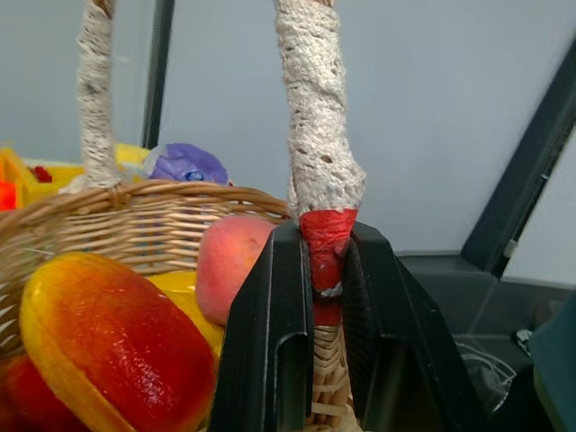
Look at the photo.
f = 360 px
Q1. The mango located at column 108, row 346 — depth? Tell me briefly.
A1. 5.3 inches, roughly.

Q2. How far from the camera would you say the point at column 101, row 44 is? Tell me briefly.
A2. 7.2 inches, roughly.

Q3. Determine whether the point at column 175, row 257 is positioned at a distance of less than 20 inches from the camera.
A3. yes

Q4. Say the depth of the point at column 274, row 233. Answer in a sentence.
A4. The depth is 3.2 inches.

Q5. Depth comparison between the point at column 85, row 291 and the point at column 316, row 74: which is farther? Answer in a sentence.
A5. It would be the point at column 85, row 291.

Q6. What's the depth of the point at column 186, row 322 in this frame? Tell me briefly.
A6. Looks like 6.3 inches.

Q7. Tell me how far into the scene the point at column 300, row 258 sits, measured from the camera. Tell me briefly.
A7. Maybe 2.9 inches.

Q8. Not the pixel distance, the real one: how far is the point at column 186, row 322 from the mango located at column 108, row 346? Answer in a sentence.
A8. I get 1.4 inches.

